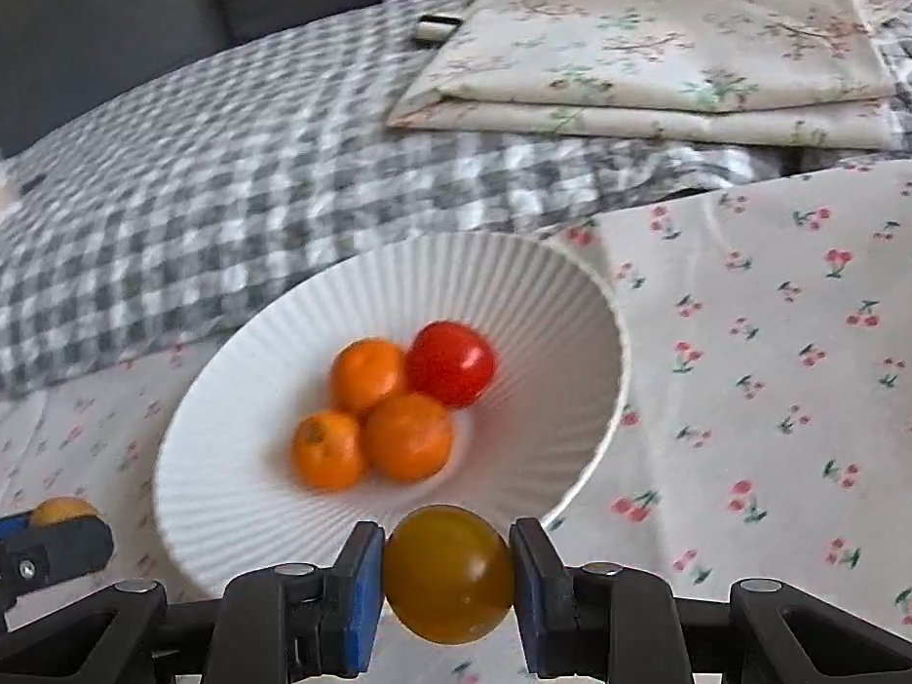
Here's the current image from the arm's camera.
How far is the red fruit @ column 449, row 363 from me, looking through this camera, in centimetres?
31.0 cm.
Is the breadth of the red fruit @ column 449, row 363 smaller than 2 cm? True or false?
False.
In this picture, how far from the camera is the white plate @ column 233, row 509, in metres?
0.306 m.
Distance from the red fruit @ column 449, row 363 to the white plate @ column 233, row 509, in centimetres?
11.4 cm.
